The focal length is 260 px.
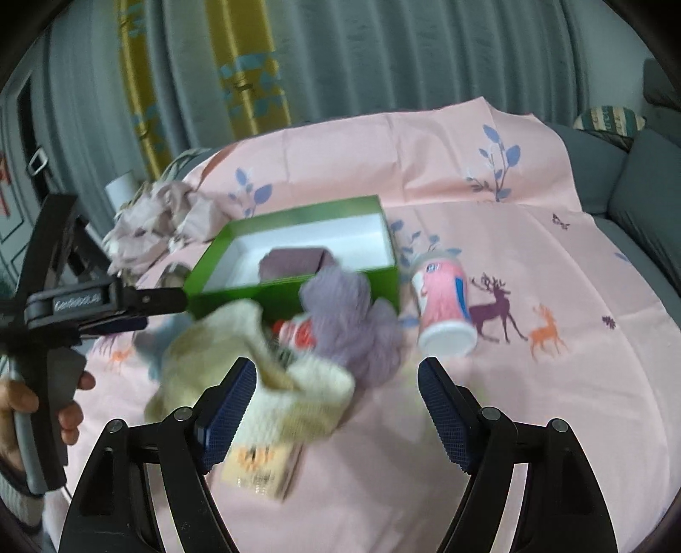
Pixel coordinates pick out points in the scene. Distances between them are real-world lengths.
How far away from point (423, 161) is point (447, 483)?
0.554m

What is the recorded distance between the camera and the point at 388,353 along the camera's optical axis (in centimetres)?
21.6

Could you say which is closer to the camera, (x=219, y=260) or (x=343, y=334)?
(x=343, y=334)

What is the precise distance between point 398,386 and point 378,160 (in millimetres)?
458

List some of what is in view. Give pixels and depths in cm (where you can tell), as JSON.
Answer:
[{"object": "box", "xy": [294, 293]}, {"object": "cream knit", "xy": [301, 404], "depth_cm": 16.9}, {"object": "pink cup", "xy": [445, 310], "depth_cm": 21.6}, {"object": "small carton", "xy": [264, 463], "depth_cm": 16.2}]

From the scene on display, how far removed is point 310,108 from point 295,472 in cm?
103.7

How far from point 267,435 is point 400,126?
1.948 feet

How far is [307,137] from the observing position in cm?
51.6

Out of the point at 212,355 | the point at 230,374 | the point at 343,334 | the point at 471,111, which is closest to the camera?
the point at 230,374

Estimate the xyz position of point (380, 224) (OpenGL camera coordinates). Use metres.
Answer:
(0.071, 0.110, -0.421)

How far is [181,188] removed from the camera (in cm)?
49.9

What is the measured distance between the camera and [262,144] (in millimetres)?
537

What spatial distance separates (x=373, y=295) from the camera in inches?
10.57

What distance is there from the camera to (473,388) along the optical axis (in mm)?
200

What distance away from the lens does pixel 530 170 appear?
0.423 meters

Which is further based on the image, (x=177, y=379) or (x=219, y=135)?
(x=219, y=135)

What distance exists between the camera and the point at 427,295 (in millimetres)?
241

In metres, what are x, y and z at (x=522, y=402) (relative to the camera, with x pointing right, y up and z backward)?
(0.162, -0.098, -0.175)
